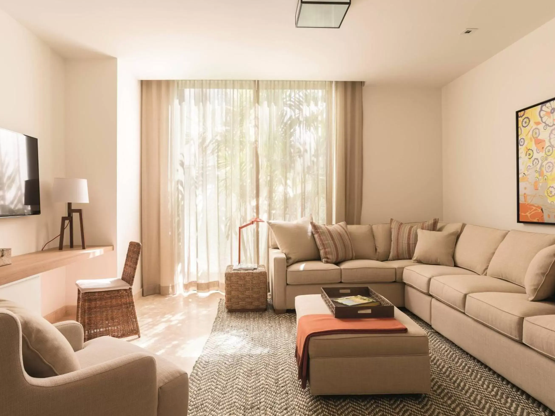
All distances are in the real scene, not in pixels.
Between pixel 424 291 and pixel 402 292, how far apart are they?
1.81 feet

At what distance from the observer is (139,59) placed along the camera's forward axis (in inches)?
157

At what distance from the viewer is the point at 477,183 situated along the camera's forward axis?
438 cm

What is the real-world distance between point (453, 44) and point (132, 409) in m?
3.98

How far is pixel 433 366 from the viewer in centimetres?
263

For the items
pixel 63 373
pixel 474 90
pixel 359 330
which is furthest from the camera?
pixel 474 90

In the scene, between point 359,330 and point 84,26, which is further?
point 84,26

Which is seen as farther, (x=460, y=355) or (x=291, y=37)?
(x=291, y=37)

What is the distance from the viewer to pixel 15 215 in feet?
10.1

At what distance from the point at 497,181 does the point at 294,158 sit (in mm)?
2283

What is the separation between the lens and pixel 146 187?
4.72 m

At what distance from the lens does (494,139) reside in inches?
161

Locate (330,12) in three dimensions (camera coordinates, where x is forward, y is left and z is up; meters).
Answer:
(2.97, -0.41, 1.53)

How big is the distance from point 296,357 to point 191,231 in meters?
2.66

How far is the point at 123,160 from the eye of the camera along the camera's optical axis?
13.7 feet

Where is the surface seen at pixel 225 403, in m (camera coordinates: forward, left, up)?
(2.14, 0.30, -1.11)

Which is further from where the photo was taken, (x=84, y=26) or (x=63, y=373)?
(x=84, y=26)

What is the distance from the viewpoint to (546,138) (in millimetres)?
3371

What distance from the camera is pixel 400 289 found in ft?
13.0

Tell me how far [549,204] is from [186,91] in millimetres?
4074

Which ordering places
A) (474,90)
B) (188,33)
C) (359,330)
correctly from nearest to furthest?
(359,330), (188,33), (474,90)

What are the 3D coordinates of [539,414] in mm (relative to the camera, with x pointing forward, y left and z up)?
(2042, -1382, -1091)

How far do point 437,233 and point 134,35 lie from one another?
356cm
